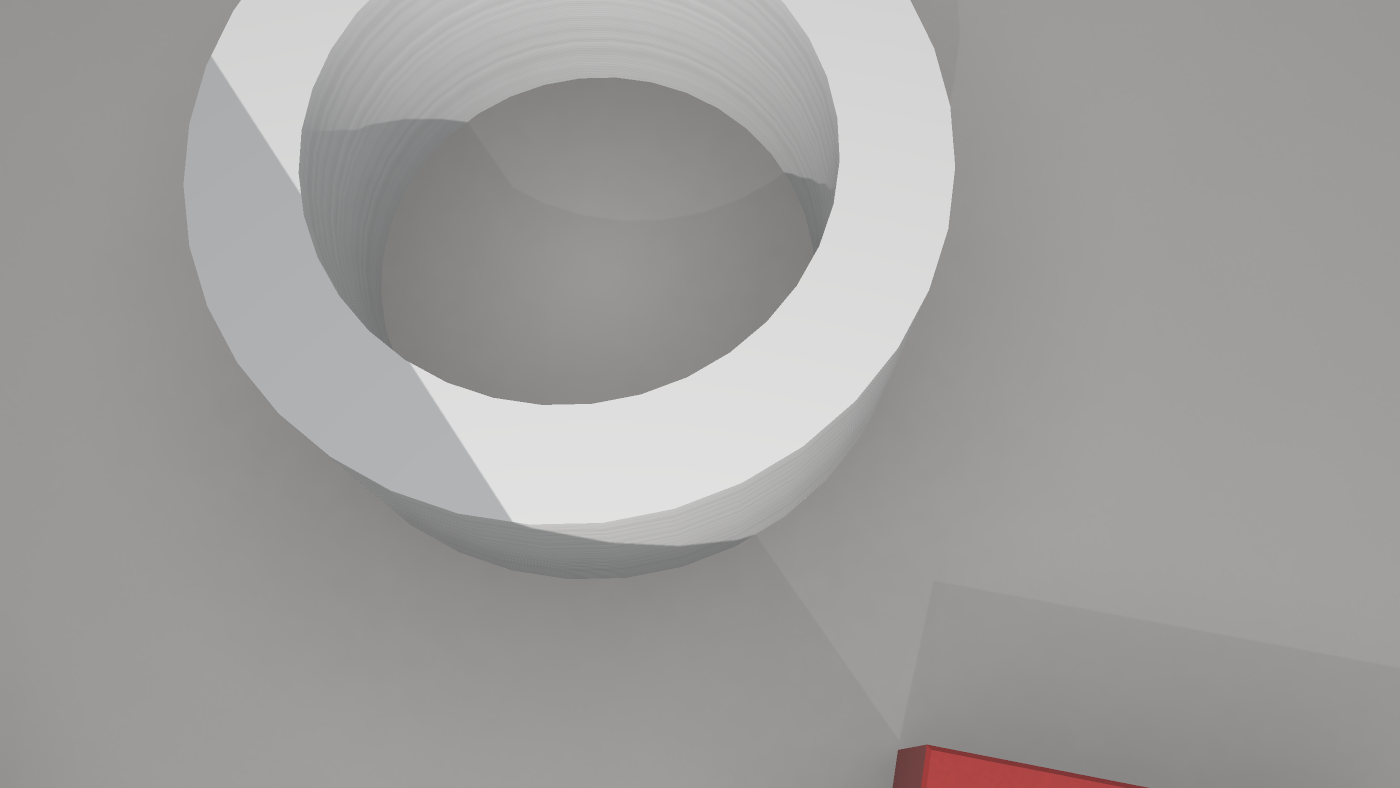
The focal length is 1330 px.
Work out how much farther the point at (9, 470) lies from the camera than the point at (946, 117) does. Answer: Measured from the camera, the point at (9, 470) sits behind the point at (946, 117) by 1.4 inches.
Find the real distance, not the image one, between the point at (946, 117) and the point at (850, 154). Answer: The Euclidean distance from the point at (946, 117) to the point at (850, 154) measures 0.6 inches.
Find the distance between the point at (354, 150) and the point at (782, 759). Answer: Measured point to point, the point at (354, 150) and the point at (782, 759) are 4.6 inches apart.
What's the camera depth reading for the point at (478, 39)? Answer: In this image, the depth of the point at (478, 39) is roughly 8.8 inches.
Depth to the point at (850, 154), please. Answer: The point at (850, 154) is at a depth of 7.4 inches.
Depth to the point at (782, 759), please. Answer: The distance from the camera to the point at (782, 759) is 8.3 inches.
what is distance between the point at (9, 470) and the point at (478, 39) Answer: The estimated distance from the point at (478, 39) to the point at (9, 470) is 4.2 inches.
